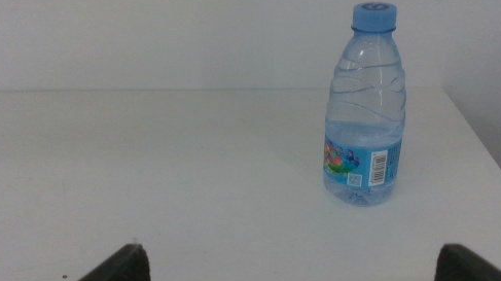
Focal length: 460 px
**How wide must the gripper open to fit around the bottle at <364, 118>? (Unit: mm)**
58 millimeters

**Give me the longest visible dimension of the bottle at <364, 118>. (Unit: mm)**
162 millimeters

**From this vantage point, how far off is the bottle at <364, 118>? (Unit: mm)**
359 millimeters

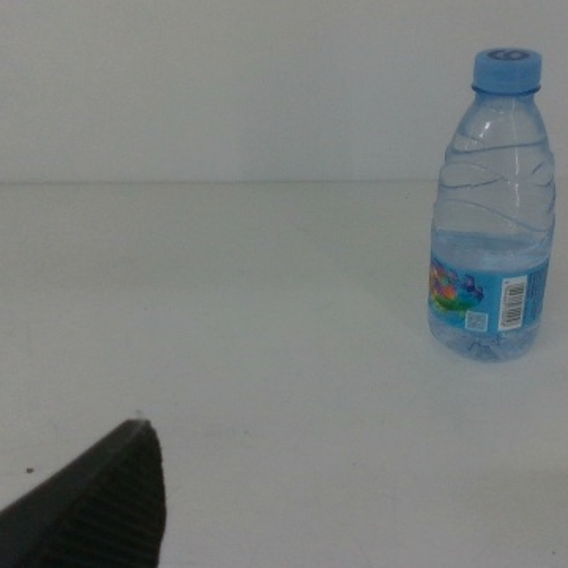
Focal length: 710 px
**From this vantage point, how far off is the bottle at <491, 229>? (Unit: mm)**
358 millimeters

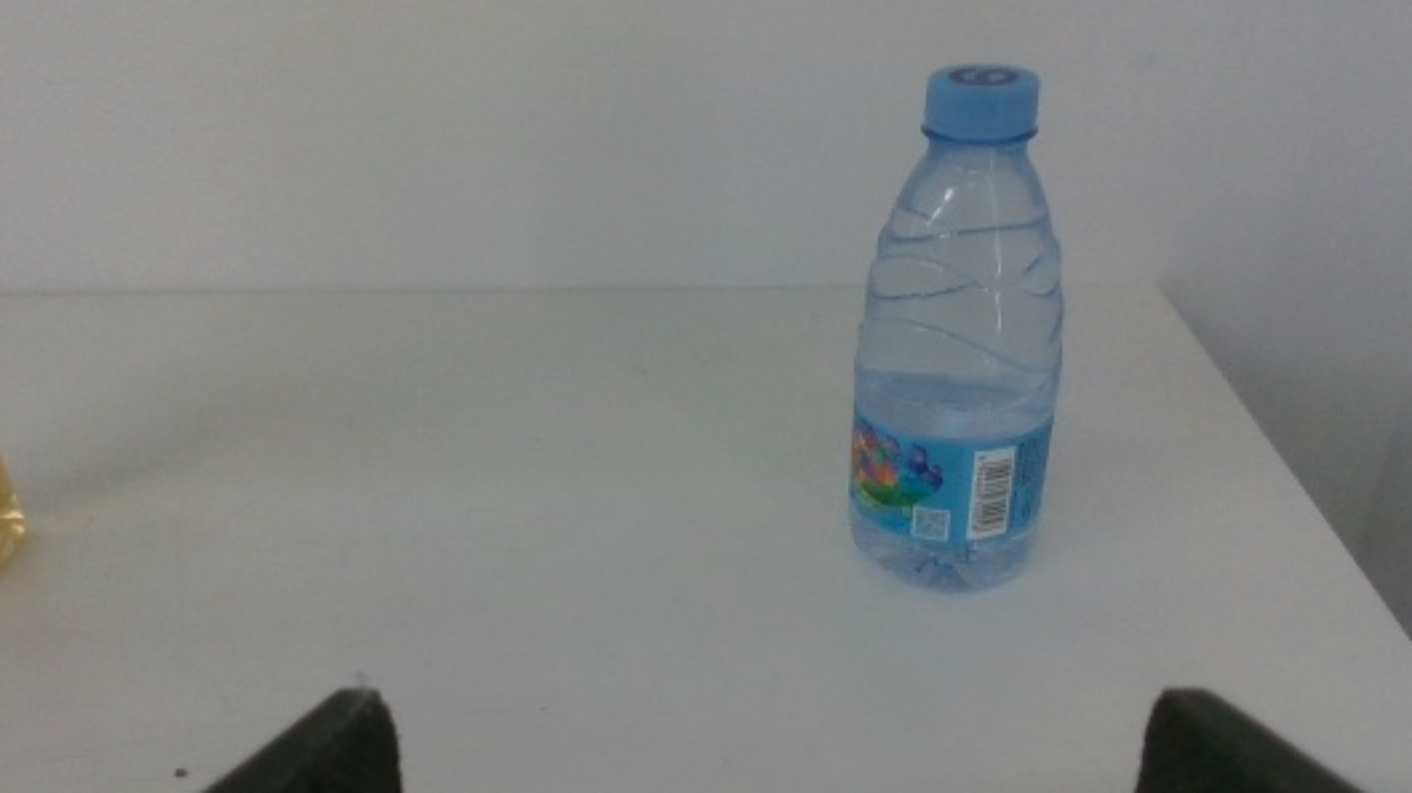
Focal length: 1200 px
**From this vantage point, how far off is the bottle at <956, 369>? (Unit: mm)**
360 millimeters

